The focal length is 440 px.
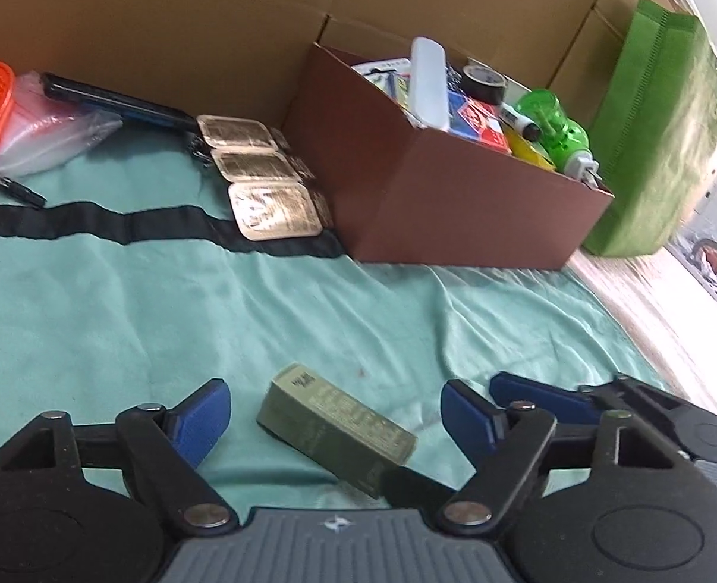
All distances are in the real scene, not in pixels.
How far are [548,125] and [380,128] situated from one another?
0.555 ft

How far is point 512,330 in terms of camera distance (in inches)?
12.23

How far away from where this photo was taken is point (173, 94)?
32.1 centimetres

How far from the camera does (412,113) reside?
0.806 ft

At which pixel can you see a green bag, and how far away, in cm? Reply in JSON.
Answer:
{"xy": [657, 138], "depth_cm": 43.1}

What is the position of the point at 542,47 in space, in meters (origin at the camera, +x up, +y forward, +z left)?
(0.291, 0.442, -0.226)

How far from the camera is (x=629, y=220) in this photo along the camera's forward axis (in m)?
0.485

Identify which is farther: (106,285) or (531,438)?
(106,285)

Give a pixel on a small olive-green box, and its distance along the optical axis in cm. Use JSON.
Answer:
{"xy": [336, 429], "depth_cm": 14.8}

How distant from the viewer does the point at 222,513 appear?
0.060 meters

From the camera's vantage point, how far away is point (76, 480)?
6.0cm

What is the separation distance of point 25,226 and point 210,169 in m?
0.147

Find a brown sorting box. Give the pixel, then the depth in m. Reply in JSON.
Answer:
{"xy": [437, 197], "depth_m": 0.282}

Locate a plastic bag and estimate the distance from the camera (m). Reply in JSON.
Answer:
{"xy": [45, 132], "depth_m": 0.214}

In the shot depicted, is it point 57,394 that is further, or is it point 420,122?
point 420,122

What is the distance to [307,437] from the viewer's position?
15.7cm

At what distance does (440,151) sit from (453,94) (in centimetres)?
7.5

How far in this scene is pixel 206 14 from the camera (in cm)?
28.2

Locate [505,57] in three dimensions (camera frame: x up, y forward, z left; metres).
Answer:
(0.263, 0.433, -0.170)
